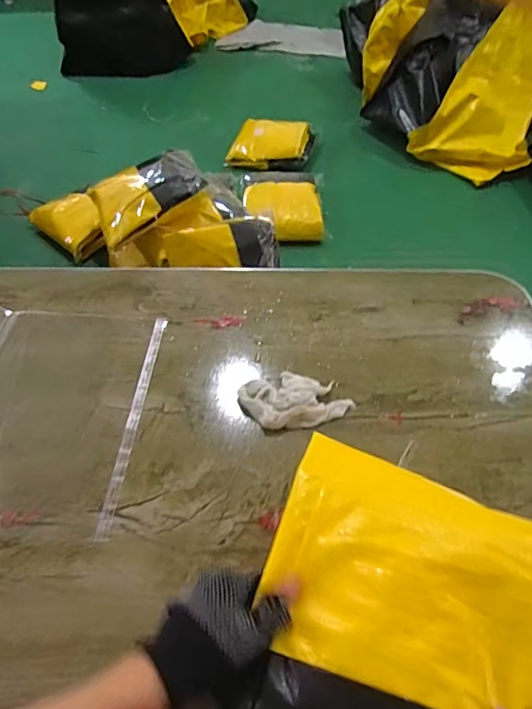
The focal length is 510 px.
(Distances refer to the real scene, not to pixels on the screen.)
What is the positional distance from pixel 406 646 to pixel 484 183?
173.8 cm

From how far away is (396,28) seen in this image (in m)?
1.94

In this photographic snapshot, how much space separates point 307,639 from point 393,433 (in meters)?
0.26

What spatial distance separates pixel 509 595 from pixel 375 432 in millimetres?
216

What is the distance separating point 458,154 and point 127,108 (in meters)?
1.32

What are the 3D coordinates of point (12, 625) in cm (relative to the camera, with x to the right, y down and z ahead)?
(-22.0, 23.6, 44.2)

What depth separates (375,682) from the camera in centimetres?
35.1

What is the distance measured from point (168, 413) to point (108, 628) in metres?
0.22

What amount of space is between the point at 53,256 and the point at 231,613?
1524 mm

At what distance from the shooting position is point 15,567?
47.8cm

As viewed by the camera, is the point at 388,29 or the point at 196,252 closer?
the point at 196,252

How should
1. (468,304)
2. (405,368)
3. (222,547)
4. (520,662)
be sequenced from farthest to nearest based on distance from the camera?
(468,304) > (405,368) > (222,547) > (520,662)

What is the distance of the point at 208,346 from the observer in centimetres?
65.0

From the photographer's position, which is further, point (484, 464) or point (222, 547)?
point (484, 464)

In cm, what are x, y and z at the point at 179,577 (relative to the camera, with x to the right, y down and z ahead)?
(-7.9, 20.5, 46.8)

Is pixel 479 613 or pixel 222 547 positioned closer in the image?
pixel 479 613

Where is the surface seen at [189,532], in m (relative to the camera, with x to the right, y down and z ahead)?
(-0.074, 0.172, 0.491)

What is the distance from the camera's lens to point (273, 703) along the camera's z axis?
349 millimetres

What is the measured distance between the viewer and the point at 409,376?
617 mm

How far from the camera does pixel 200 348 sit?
2.129 feet

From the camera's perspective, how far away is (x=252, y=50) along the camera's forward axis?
2452 mm

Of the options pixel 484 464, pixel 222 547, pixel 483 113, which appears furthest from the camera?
pixel 483 113

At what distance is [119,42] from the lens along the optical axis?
7.187ft
